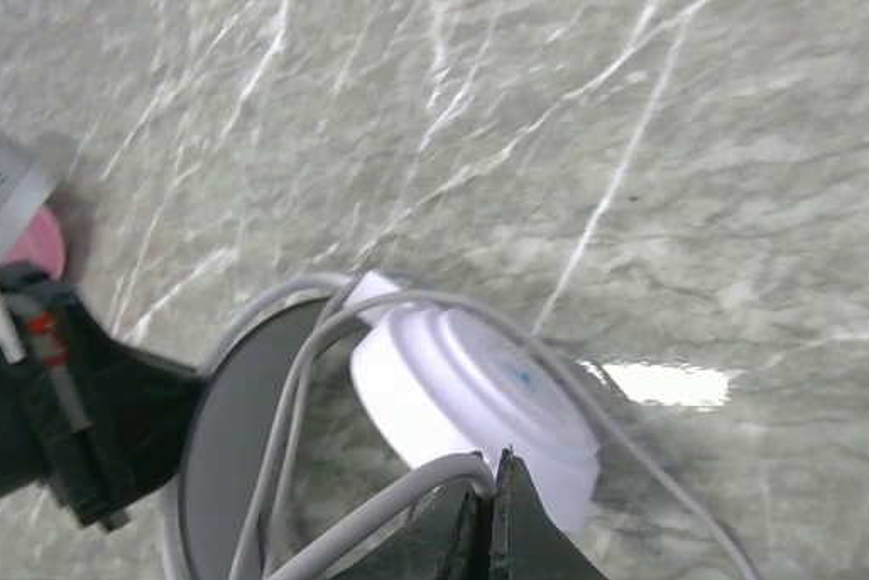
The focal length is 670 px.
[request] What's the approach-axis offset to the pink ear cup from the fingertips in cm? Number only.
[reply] 27.1
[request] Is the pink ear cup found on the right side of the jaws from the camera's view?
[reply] no
